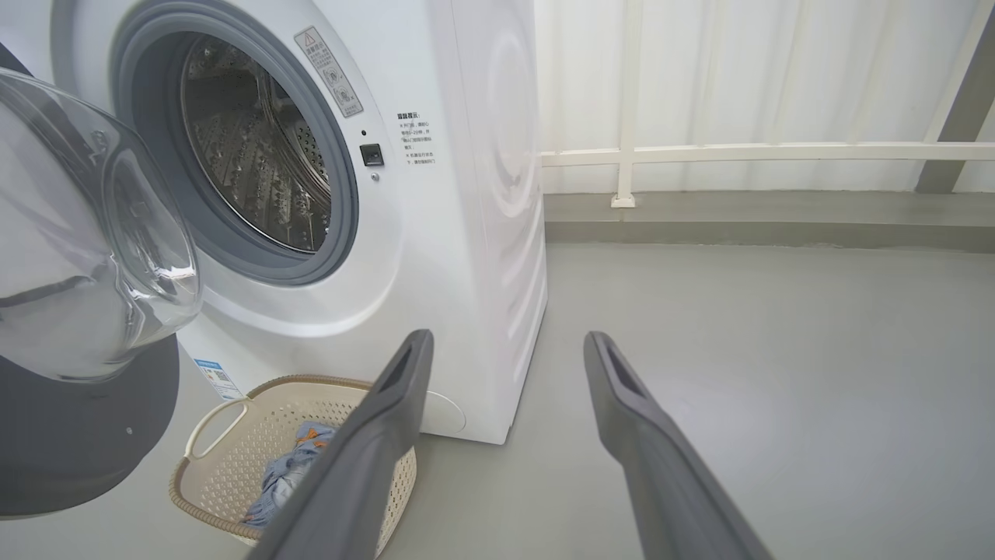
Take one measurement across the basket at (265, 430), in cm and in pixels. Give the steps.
Real size ~ 23.7 cm
Edge pixels: (200, 520), (306, 375)
Size in pixels = sqrt((306 - 200)**2 + (520 - 375)**2) = 180 px
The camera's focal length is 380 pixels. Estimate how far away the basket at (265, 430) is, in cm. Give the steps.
Depth = focal length * real size / size in pixels = 380 * 23.7 / 180 = 50.0 cm
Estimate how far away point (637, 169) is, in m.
1.28
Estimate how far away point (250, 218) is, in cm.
61.8
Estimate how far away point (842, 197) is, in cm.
112.0
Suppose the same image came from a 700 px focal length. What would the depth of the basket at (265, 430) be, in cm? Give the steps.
Depth = focal length * real size / size in pixels = 700 * 23.7 / 180 = 92.2 cm
